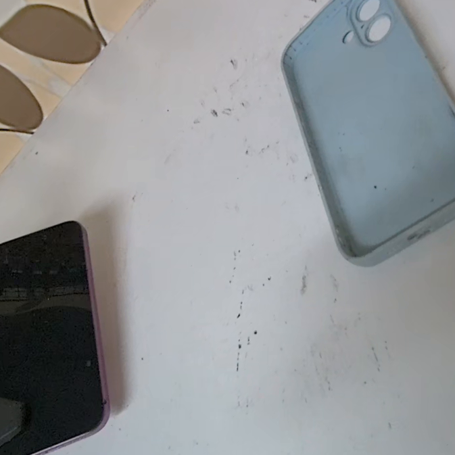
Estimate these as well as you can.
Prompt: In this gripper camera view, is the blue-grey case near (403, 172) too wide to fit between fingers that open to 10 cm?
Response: no

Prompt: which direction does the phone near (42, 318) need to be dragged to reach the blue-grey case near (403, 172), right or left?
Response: right

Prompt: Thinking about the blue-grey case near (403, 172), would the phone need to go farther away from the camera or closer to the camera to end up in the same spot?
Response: closer

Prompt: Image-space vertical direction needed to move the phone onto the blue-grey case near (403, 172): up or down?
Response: up

